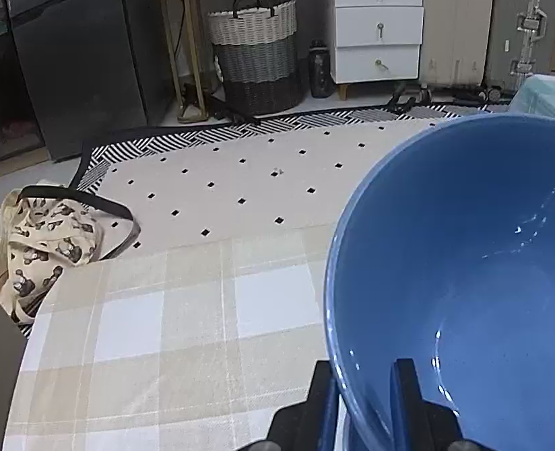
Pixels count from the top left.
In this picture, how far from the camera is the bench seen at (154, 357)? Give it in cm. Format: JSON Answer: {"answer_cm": 35.5}
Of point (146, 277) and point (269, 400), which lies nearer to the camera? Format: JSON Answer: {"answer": "point (269, 400)"}
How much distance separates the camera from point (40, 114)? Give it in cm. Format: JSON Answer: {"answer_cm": 150.1}
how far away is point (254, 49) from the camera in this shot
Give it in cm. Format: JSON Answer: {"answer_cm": 147.0}
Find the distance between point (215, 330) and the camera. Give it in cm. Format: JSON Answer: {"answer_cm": 36.9}
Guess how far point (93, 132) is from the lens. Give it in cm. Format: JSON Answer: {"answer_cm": 158.0}
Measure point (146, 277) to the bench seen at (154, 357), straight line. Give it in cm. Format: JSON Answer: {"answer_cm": 10.9}
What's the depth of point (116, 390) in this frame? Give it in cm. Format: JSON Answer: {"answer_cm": 33.1}
